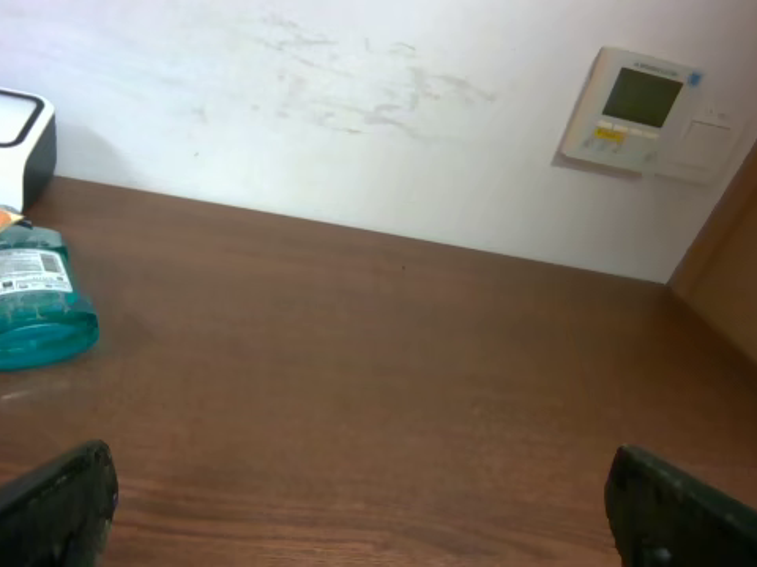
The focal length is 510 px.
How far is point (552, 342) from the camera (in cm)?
50.8
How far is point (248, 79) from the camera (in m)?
0.55
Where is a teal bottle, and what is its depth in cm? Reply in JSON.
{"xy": [26, 317], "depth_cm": 30.9}
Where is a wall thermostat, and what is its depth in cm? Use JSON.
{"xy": [645, 128], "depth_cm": 61.8}
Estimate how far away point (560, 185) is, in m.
0.65
